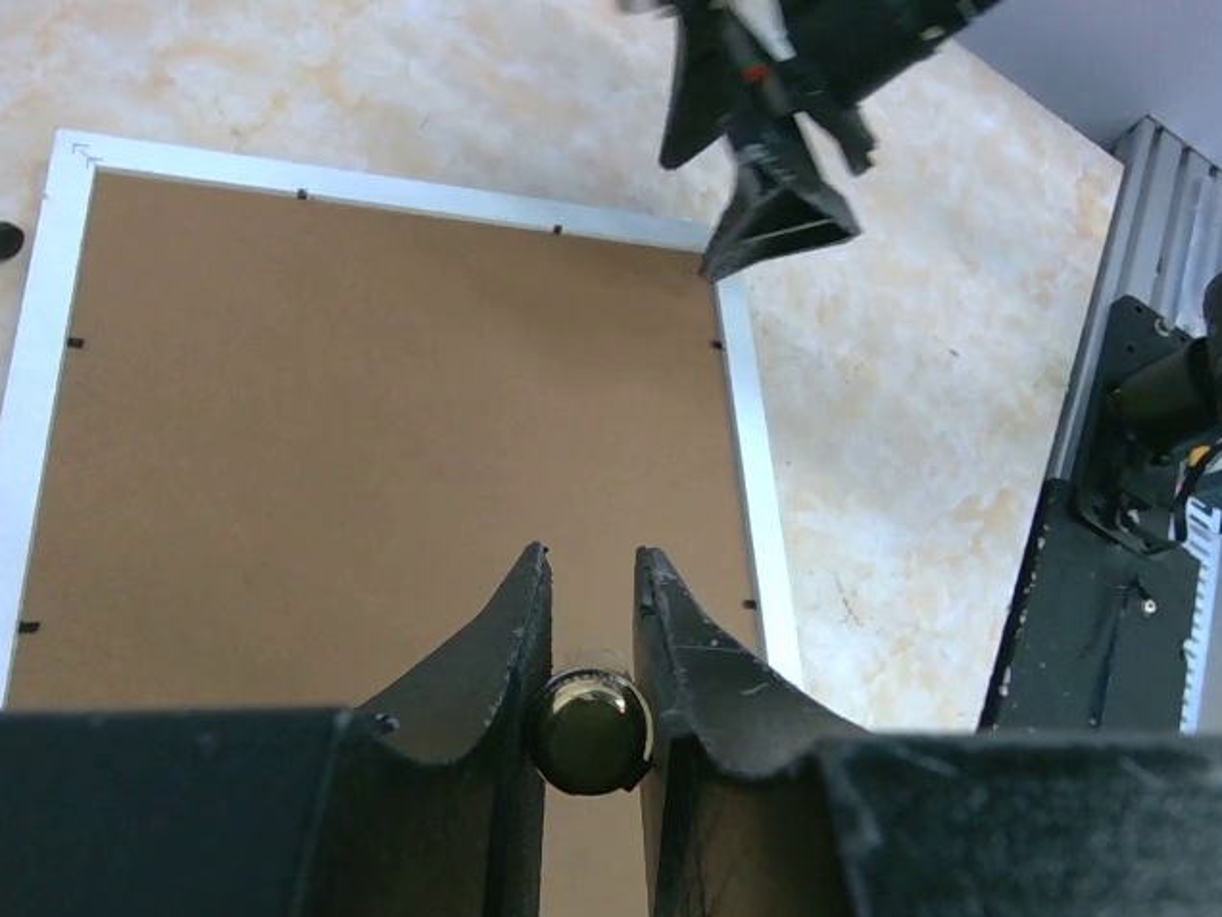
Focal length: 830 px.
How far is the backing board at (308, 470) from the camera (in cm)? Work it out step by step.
Physical size ≈ 32.1 cm
Endpoints: (51, 438), (743, 525)
Size in the image = √((743 - 51)² + (525 - 438)²) = 697 px
Depth = focal length · physical size / size in the image = 830 · 32.1 / 697 = 38.2 cm
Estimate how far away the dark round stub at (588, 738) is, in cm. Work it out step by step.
Physical size ≈ 1.4 cm
Endpoints: (588, 669), (588, 794)
Size in the image = 794 - 669 = 125 px
Depth = focal length · physical size / size in the image = 830 · 1.4 / 125 = 9.3 cm
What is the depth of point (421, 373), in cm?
40.6
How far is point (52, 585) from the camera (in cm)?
33.0
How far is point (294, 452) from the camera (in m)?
0.377
